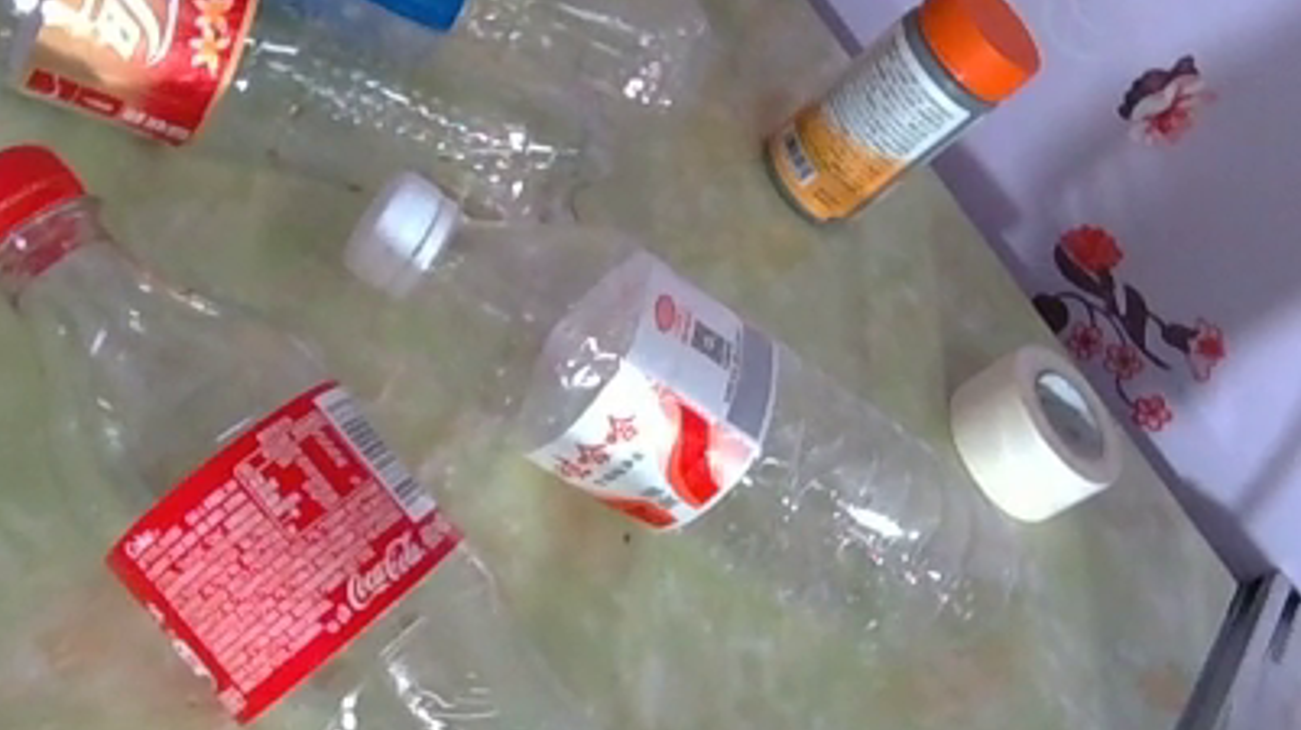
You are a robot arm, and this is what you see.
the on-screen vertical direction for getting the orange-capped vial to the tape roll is down
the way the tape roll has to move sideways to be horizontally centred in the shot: left.
